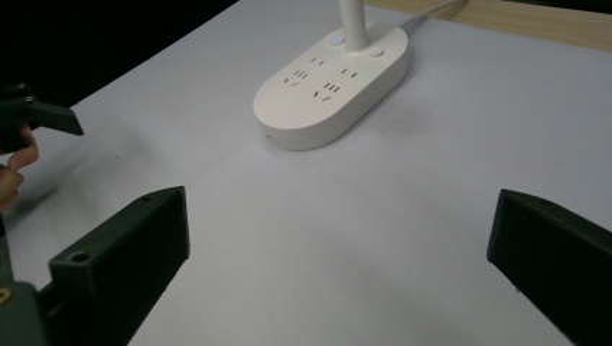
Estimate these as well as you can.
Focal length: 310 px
[INFO] measured depth of the surface at (348, 147): 28.1 centimetres
[INFO] measured depth of the surface at (569, 94): 25.2 centimetres
[INFO] measured depth of the surface at (487, 160): 23.6 centimetres
[INFO] measured depth of the surface at (195, 142): 34.6 centimetres
[INFO] measured depth of the surface at (491, 20): 37.7 centimetres
[INFO] measured depth of the surface at (475, 150): 24.5 centimetres
